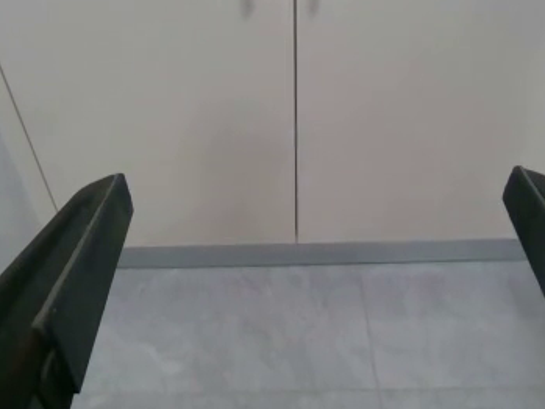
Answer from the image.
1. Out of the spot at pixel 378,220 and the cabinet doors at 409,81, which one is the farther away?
The spot at pixel 378,220.
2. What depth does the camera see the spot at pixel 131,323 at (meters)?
0.948 m.
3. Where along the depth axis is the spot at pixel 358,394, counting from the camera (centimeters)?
81.4 cm.
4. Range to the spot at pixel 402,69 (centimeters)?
70.5 cm.
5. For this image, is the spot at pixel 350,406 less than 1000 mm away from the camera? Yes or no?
Yes.
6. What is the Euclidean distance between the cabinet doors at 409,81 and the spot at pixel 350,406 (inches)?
19.8 in.
